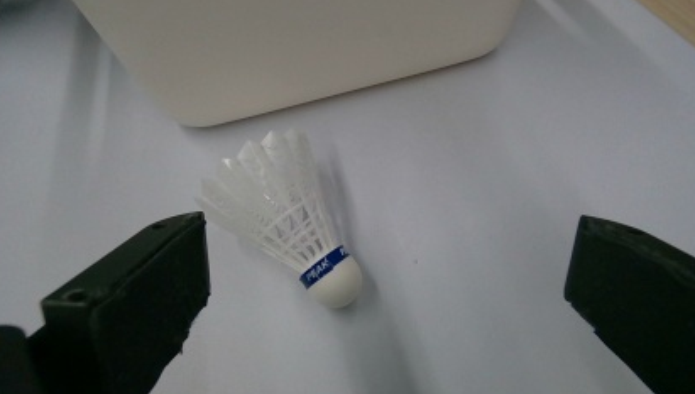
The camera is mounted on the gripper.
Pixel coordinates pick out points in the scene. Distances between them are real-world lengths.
Operator: How far do you reckon point x=543, y=332 is from point x=225, y=151?
Robot: 20.0 cm.
Operator: What's the camera depth reading for point x=225, y=151?
Robot: 23.1 cm.
Operator: In this picture, how far from the camera is point x=521, y=124?
Robot: 22.6 cm.
Operator: How far back from the lens is point x=254, y=276?
Robot: 19.0 cm.
Operator: How far are point x=533, y=136 and point x=521, y=124 from each other?
Robot: 1.1 cm.
Operator: Point x=533, y=136 or point x=543, y=332, farther from camera?
Robot: Point x=533, y=136.
Operator: How far would I have to move to get from point x=254, y=276 to point x=120, y=163 in a straight line?
Robot: 12.2 cm.
